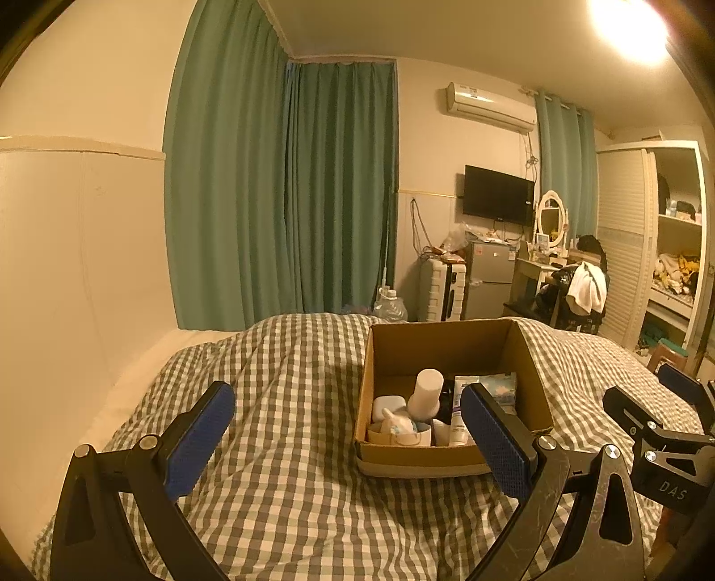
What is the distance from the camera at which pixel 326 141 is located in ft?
6.546

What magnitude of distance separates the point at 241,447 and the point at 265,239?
1520mm

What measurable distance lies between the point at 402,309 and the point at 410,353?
1.397m

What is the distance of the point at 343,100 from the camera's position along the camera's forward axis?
1.866 metres

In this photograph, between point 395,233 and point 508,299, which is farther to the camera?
point 395,233

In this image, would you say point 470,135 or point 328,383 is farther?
point 470,135

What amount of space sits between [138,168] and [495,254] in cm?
211.6

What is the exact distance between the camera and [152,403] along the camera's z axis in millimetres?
378

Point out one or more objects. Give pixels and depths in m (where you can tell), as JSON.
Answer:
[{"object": "suitcase", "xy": [442, 290], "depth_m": 1.876}, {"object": "pale blue packet", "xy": [500, 391], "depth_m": 0.295}, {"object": "white bottle", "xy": [425, 393], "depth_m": 0.300}, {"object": "white tube", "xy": [458, 418]}, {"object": "checked bedspread", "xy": [286, 402], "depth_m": 0.324}, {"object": "open cardboard box", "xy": [451, 456], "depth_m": 0.227}]

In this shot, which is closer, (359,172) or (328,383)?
(328,383)

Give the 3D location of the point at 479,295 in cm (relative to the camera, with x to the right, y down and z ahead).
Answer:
(99.5, -8.1, 189.8)

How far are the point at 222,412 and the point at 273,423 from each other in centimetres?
22.6

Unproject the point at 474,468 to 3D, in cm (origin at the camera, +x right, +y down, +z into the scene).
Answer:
(14.0, 17.8, 24.1)

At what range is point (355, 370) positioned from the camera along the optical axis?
0.390 metres

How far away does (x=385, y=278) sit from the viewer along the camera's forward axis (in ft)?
7.633

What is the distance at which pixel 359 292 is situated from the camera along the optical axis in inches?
93.26

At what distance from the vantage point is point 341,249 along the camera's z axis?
7.419ft

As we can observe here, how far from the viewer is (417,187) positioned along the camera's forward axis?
2069 millimetres
